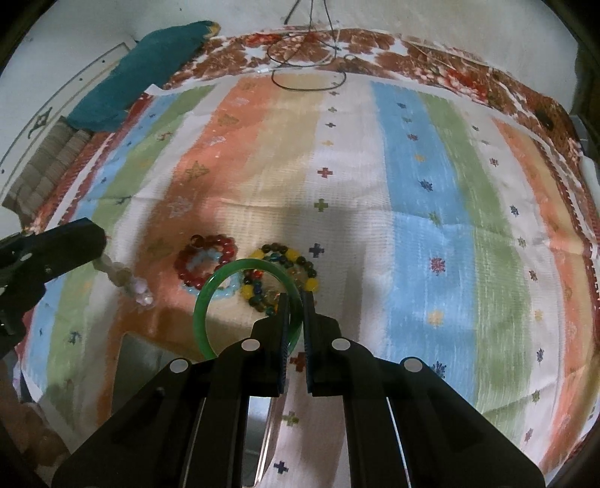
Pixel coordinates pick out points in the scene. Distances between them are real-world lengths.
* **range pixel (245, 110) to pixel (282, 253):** 0.310 meters
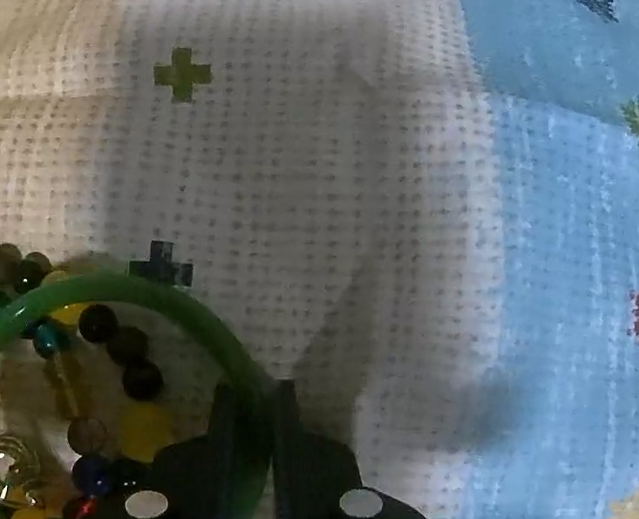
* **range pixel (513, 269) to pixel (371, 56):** 0.069 meters
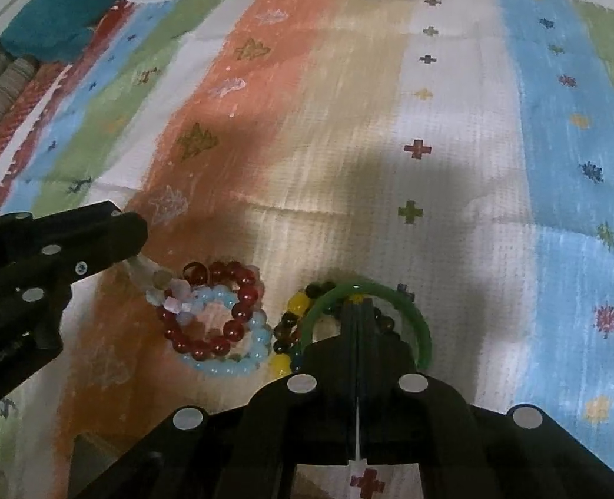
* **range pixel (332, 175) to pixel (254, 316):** 0.113 meters
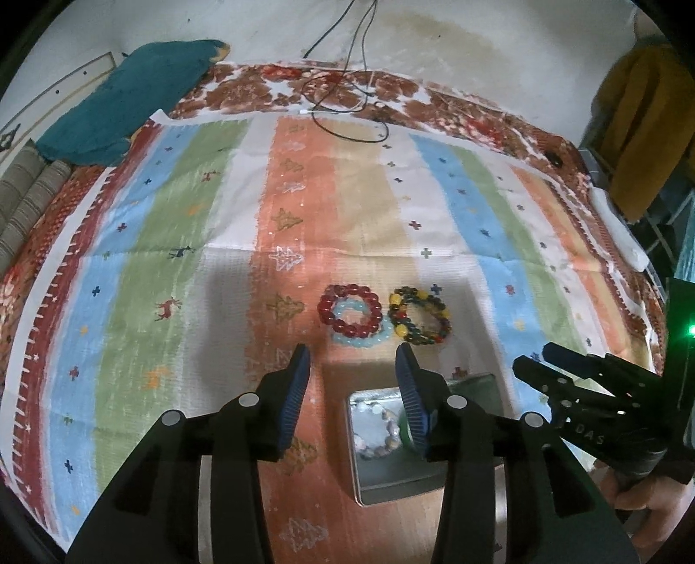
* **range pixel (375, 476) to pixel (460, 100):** 1.057 meters
